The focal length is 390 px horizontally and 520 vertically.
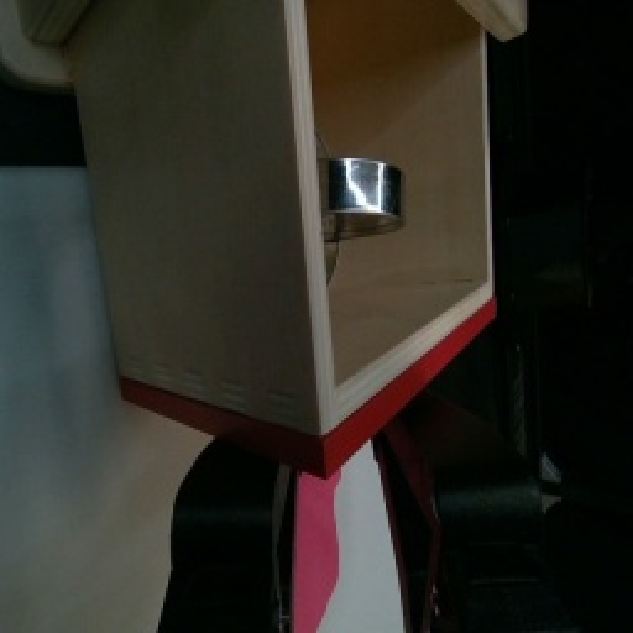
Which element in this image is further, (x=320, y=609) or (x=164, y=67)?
(x=320, y=609)

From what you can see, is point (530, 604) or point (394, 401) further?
point (394, 401)

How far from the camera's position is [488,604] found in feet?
0.211

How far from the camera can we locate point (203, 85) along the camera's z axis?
3.32 inches

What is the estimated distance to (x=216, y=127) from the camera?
0.276 ft

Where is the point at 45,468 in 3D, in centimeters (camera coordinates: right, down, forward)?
(-8.7, 3.5, 12.2)

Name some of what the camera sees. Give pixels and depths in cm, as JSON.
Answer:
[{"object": "round metal cutter", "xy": [362, 191], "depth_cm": 11.7}, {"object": "wooden drawer", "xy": [211, 236], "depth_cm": 9.2}]

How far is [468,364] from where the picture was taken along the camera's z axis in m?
0.429

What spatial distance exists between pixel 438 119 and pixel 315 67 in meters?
0.064

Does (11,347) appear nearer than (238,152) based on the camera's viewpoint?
No

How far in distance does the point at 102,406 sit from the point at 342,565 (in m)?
0.173

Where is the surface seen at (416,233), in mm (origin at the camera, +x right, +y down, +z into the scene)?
(42, -28, 165)

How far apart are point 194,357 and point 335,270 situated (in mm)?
99

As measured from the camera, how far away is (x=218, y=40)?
7.9cm

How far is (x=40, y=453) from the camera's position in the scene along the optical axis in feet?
0.396

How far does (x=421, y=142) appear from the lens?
6.21 inches

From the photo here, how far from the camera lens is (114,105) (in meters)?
0.109

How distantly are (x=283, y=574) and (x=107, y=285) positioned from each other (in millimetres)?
92
